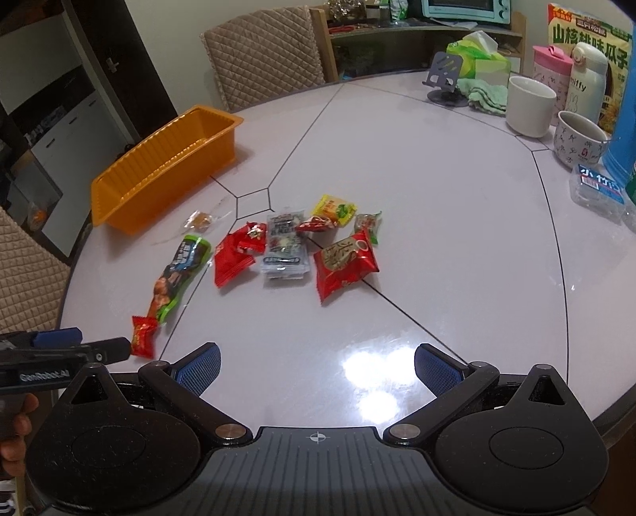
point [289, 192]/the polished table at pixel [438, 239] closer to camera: polished table at pixel [438, 239]
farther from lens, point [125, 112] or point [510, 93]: point [125, 112]
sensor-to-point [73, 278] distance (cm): 38.9
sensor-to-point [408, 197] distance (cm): 32.4
